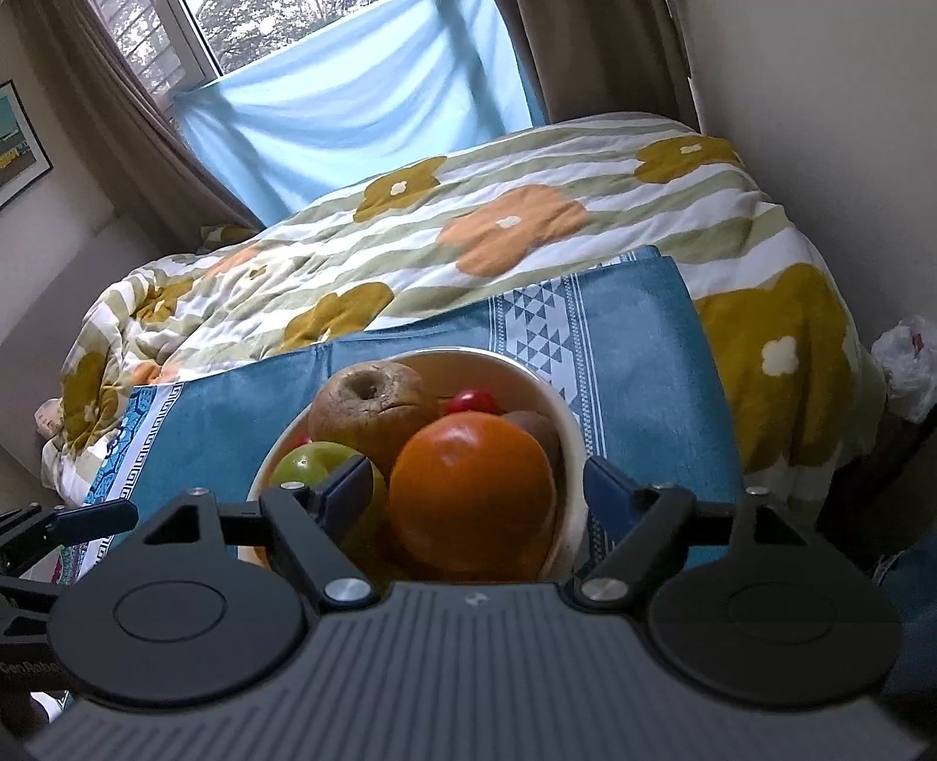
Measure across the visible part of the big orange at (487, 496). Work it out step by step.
True size ≈ 5.1 cm
Endpoints: (389, 492), (556, 500)
Size in pixels = sqrt((556 - 389)^2 + (500 - 492)^2) = 167 px
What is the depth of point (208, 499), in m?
0.080
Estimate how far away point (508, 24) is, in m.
1.033
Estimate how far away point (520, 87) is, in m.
1.275
